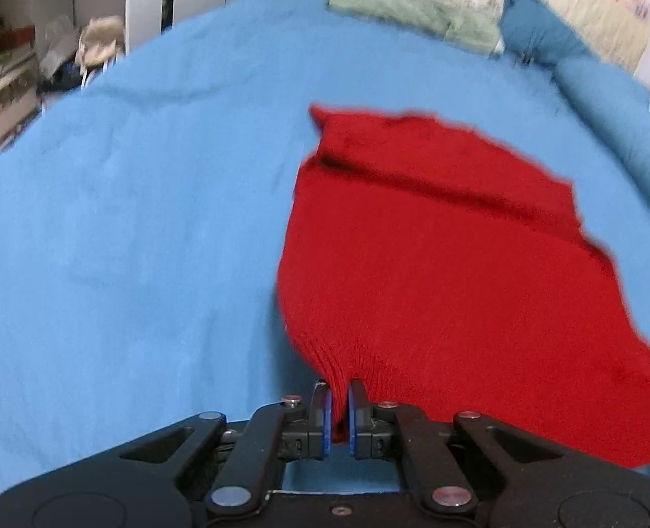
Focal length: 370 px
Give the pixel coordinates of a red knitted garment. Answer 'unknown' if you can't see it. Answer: (436, 257)
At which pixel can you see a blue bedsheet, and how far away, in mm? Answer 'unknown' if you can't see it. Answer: (120, 233), 304 mm
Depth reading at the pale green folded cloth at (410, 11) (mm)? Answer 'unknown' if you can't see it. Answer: 1066 mm
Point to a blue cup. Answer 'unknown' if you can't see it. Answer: unknown
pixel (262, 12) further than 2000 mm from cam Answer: no
